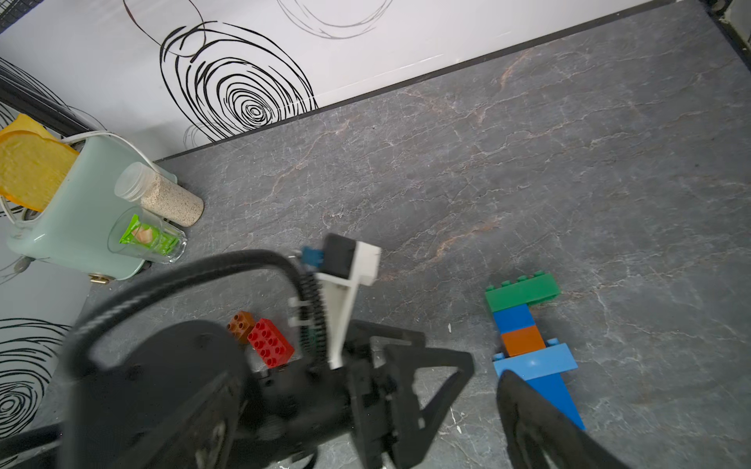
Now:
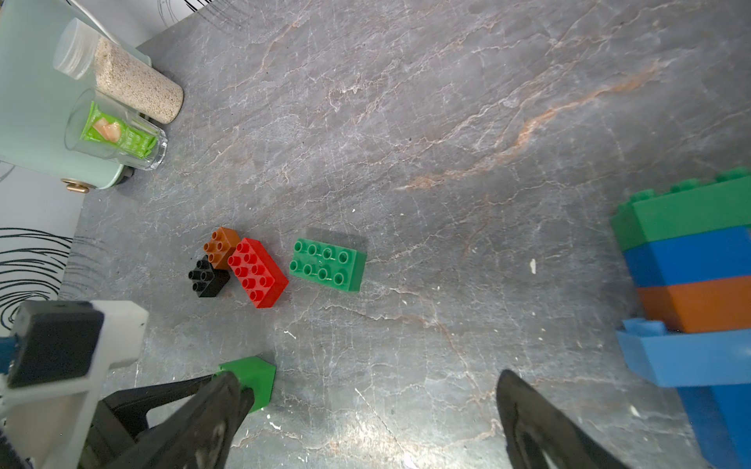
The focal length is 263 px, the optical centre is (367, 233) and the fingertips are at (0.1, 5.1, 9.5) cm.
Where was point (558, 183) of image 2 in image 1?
[458, 279]
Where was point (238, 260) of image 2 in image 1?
[256, 336]
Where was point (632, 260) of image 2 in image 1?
[493, 321]
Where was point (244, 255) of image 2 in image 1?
[261, 331]
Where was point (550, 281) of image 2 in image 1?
[458, 336]
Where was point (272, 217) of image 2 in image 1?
[280, 301]
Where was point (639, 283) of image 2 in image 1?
[500, 334]
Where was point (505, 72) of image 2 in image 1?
[427, 214]
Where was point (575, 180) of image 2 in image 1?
[466, 277]
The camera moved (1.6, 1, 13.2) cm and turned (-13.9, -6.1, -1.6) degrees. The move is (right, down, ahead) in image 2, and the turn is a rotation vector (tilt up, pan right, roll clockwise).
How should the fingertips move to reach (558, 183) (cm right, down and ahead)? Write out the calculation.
Same point in image 1: (458, 279)
Lens distortion: small
Without the rotation = (458, 279) rotated by (13.9, 6.1, 1.6) degrees = (489, 218)
Shift in x = 489 - 558 = -69 px
Pixels from centre = 489 - 367 = 122 px
Depth = (focal length * move right - pixels from centre * move ahead) / shift = (263 * 1.6 - 122 * 13.2) / (-69) = (420.8 - 1610.4) / (-69) = -1189.6 / (-69) = 17.2 cm
Right of the camera ≈ 12.5 cm
Down from the camera ≈ -3.0 cm
Offset = (right, down, depth) - fingertips = (12.5, -3.0, 17.2) - (0.1, 5.1, 9.5) = (12.4, -8.1, 7.7) cm
If I closed now, would that point be between the fingertips? no
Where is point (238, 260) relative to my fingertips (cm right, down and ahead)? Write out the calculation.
Same point in image 1: (256, 336)
Lens distortion: small
Without the rotation = (256, 336) rotated by (13.9, 6.1, 1.6) degrees = (291, 263)
Shift in x = 291 - 238 = 53 px
Pixels from centre = 291 - 367 = -76 px
Depth = (focal length * move right - pixels from centre * move ahead) / shift = (263 * 1.6 - (-76) * 13.2) / 53 = (420.8 - (-1003.2)) / 53 = 1424 / 53 = 26.9 cm
Right of the camera ≈ -13.2 cm
Down from the camera ≈ 2.6 cm
Offset = (right, down, depth) - fingertips = (-13.2, 2.6, 26.9) - (0.1, 5.1, 9.5) = (-13.3, -2.5, 17.4) cm
If I closed now, would that point be between the fingertips? no
